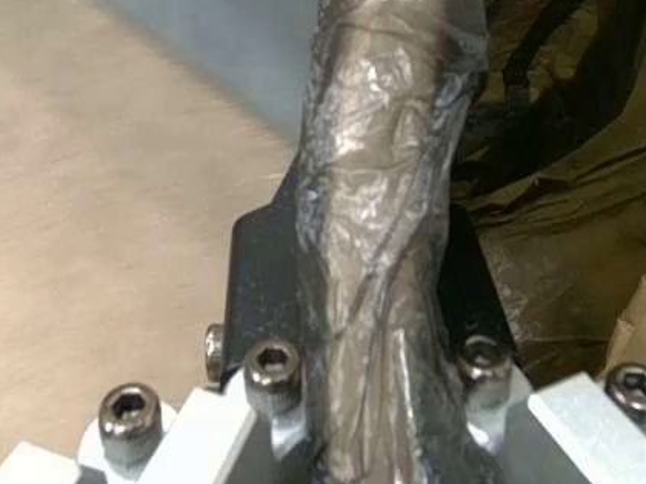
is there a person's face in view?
no, there isn't
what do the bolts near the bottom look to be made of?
they look like shiny metal.
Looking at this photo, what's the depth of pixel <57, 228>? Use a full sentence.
Measured from the camera, pixel <57, 228> is 70.9 cm away.
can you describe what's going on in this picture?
it's a close view from a gripper, with light-coloured and dark parts and some hex-socket bolts along the bottom. a long thing wrapped in crinkly, shiny film runs up the middle. there's a blurry tan surface on the left and dark, wrinkled brownish material on the right.
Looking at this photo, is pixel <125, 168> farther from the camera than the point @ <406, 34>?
yes
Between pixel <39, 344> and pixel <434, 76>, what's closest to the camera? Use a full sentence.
In the comparison between pixel <39, 344> and pixel <434, 76>, the closer to the camera is pixel <434, 76>.
